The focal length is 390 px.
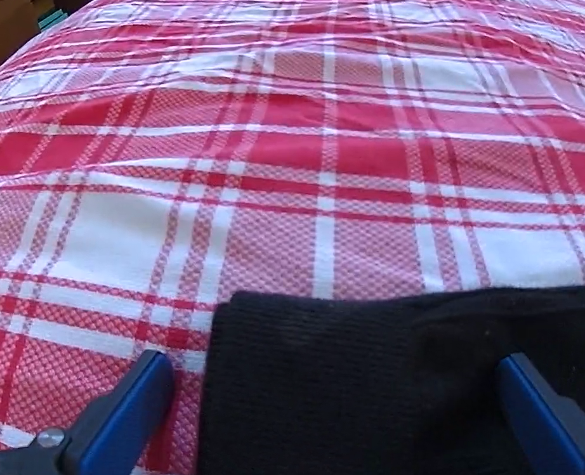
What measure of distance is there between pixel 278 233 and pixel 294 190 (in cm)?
2.4

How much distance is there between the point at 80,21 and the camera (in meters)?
0.363

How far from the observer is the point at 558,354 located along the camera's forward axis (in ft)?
0.315

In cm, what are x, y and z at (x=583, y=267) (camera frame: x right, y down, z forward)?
(11.9, 1.2, 12.7)

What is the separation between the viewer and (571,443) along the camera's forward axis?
0.056 m

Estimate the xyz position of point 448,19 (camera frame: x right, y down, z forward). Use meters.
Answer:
(0.150, -0.219, 0.320)

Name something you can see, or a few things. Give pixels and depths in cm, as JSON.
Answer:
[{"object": "bed", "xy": [344, 167], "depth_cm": 16.8}, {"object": "black pants", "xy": [470, 413], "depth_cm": 9.0}]

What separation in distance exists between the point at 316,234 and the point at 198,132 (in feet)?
0.301

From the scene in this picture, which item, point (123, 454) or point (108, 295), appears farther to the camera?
point (108, 295)

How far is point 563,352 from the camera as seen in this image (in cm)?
9.6

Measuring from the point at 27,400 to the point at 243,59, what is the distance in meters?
0.230

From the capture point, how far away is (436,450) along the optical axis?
0.084 meters

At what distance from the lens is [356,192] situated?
159 millimetres

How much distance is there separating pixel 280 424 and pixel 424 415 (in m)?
0.035

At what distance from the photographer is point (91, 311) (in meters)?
0.122

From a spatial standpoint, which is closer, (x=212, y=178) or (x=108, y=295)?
(x=108, y=295)

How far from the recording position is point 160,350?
0.377 feet

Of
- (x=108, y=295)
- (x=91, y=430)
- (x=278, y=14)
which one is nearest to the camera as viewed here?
(x=91, y=430)
